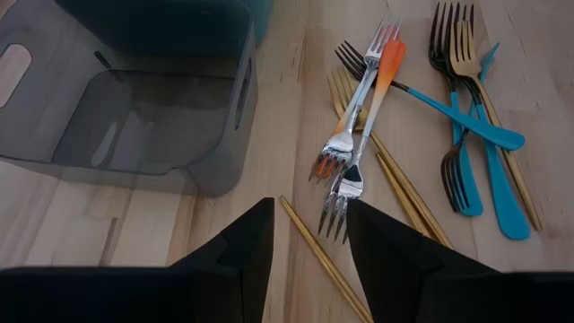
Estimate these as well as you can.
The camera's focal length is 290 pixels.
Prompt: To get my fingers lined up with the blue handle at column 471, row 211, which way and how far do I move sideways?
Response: The sideways correction needed to align the end effector with the blue handle at column 471, row 211 is 5.0 inches right.

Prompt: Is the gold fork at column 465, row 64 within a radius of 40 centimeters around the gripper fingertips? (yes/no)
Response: yes

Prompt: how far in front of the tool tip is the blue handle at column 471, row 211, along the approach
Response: Looking down the gripper's axis, the fingertips are behind the blue handle at column 471, row 211 by 3.8 inches.

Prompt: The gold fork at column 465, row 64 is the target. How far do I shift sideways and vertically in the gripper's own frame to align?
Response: Aligning the claw with the gold fork at column 465, row 64 in the gripper frame takes 5.8 inches right and 2.0 inches up.

